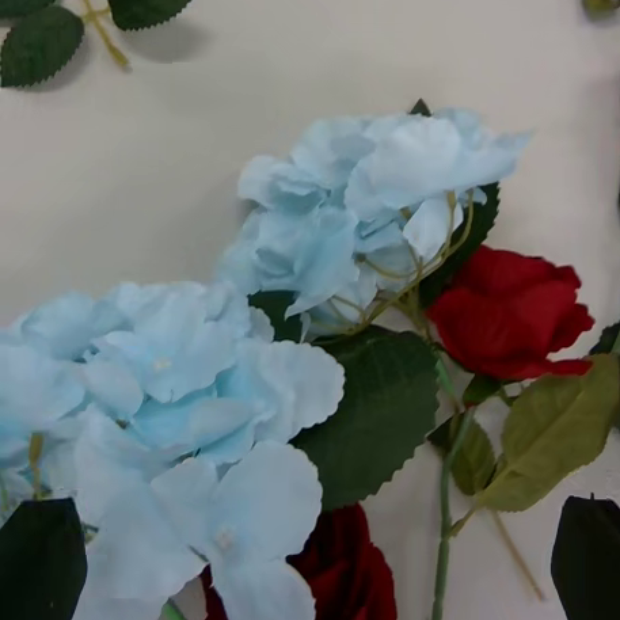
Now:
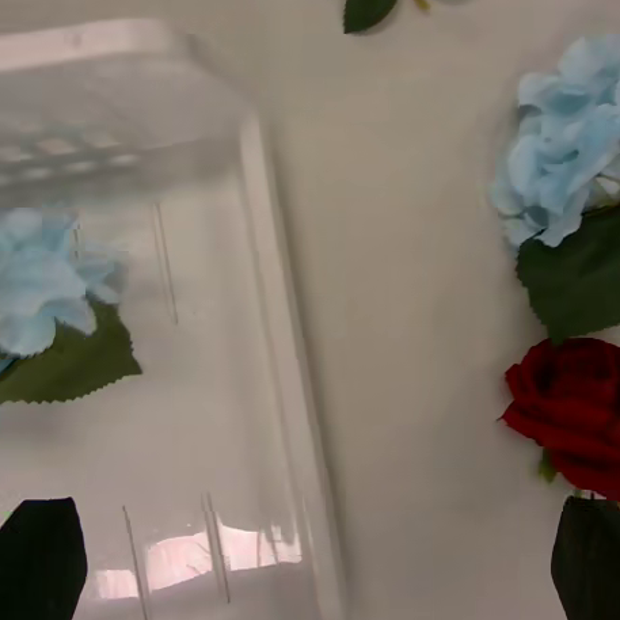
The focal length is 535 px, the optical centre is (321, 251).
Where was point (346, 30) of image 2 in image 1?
[4, 82]
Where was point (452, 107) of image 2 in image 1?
[159, 196]
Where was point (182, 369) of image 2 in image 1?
out of view
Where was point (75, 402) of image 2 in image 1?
out of view
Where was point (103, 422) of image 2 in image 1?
out of view
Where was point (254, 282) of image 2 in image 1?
out of view
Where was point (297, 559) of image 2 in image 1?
out of view
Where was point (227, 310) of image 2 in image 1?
out of view
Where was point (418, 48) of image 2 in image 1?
[113, 115]
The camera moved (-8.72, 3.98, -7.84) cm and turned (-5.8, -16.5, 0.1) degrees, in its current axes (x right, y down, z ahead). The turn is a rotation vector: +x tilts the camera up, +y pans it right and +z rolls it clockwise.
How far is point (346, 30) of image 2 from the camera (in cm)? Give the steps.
Same point in image 1: (4, 82)
Lens distortion: small
Corrected for the turn = (4, 82) rotated by (5.8, 16.5, -0.1) degrees = (179, 44)
Parallax in x = 179 - 346 = -167 px
Pixels from centre = 179 - 321 = -142 px
Depth = (focal length · move right - pixels from centre · move ahead) / parallax = (535 · (-8.72) - (-142) · (-7.84)) / (-167) = (-4665.2 - 1113.28) / (-167) = -5778.48 / (-167) = 34.6 cm
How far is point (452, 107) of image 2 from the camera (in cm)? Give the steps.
Same point in image 1: (159, 196)
Lens distortion: small
Corrected for the turn = (159, 196) rotated by (5.8, 16.5, -0.1) degrees = (317, 144)
Parallax in x = 317 - 452 = -135 px
Pixels from centre = 317 - 321 = -4 px
Depth = (focal length · move right - pixels from centre · move ahead) / parallax = (535 · (-8.72) - (-4) · (-7.84)) / (-135) = (-4665.2 - 31.36) / (-135) = -4696.56 / (-135) = 34.8 cm
